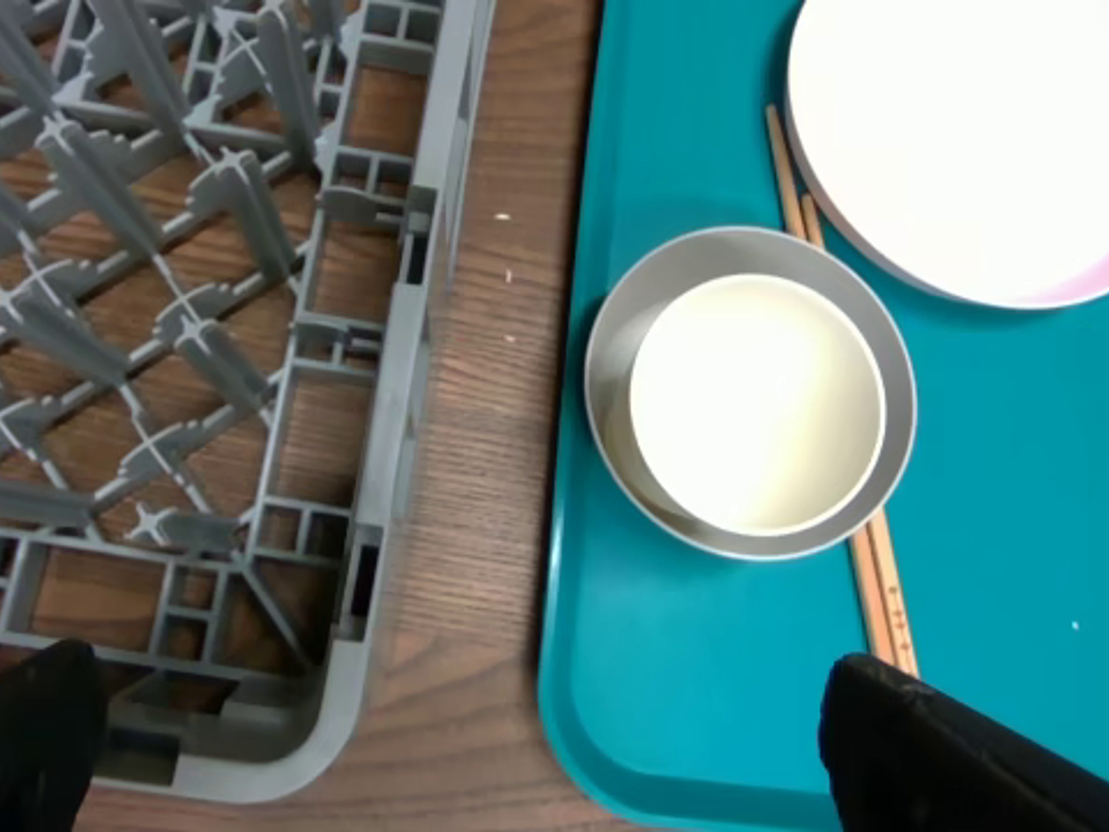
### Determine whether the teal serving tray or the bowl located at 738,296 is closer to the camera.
bowl

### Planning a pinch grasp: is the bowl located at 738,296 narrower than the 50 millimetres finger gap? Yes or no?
No.

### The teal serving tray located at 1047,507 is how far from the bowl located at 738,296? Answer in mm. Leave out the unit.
202

